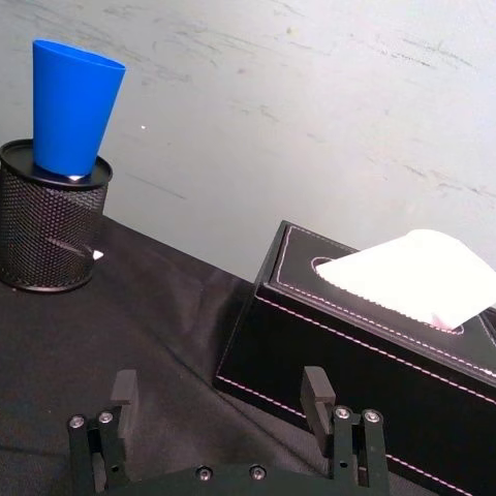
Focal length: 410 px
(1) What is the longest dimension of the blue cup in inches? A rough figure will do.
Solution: 4 in
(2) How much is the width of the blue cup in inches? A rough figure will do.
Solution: 2 in
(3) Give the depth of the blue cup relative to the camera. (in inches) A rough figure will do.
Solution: 10 in
